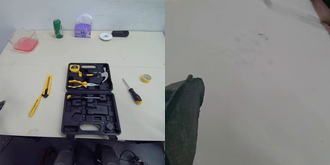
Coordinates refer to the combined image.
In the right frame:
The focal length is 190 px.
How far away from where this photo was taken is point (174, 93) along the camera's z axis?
0.230ft

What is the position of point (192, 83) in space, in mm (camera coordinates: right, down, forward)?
(-24, 1, 85)

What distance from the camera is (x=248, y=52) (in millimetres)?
236

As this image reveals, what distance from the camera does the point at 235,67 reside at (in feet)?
0.679

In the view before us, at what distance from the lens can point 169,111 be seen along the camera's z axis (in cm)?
6.2

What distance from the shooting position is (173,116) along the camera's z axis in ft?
0.206

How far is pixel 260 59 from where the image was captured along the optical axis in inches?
9.21

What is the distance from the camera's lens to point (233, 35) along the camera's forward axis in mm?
249

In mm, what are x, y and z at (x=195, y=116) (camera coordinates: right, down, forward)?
(-23, 15, 85)

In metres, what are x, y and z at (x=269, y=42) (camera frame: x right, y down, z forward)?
(0.032, -0.057, 0.271)

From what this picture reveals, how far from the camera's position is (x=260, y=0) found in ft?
1.214

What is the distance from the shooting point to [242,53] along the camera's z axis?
230 mm
